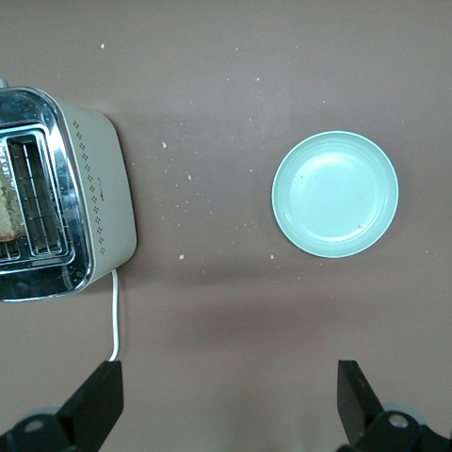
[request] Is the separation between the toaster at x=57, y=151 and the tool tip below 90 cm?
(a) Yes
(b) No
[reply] a
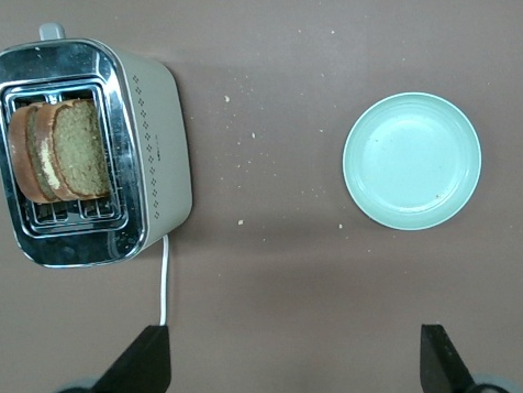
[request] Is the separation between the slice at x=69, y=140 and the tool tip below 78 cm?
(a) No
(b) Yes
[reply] b
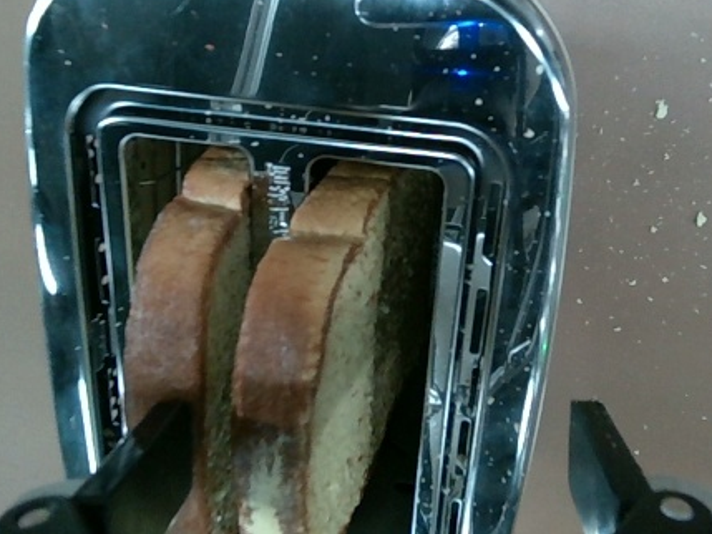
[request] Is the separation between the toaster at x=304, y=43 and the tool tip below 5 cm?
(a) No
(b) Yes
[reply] a
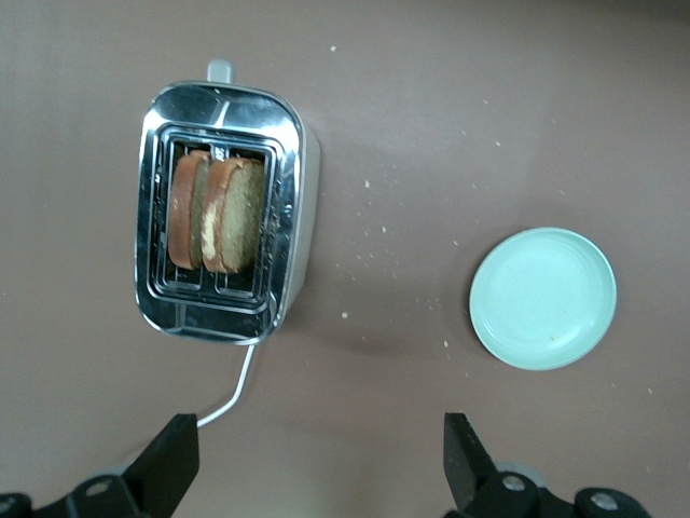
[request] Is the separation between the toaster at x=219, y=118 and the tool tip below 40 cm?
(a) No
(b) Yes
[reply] b
